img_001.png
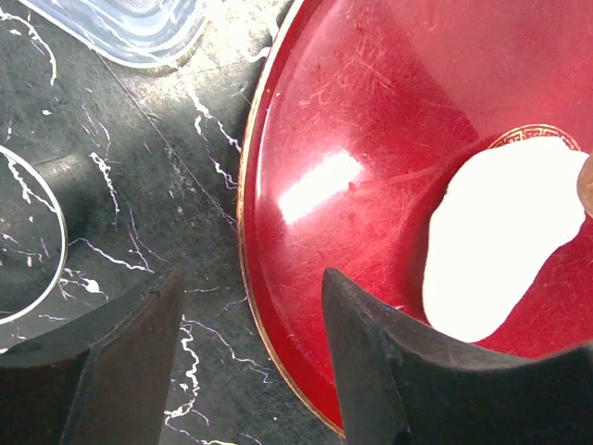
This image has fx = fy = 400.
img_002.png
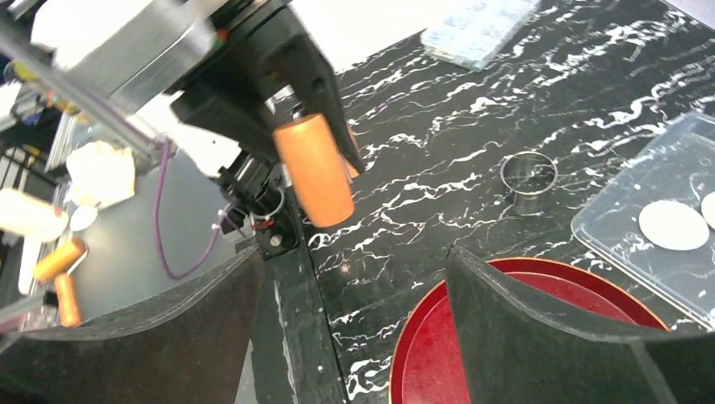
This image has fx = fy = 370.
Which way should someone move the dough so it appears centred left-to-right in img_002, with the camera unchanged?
left
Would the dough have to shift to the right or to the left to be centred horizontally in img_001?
left
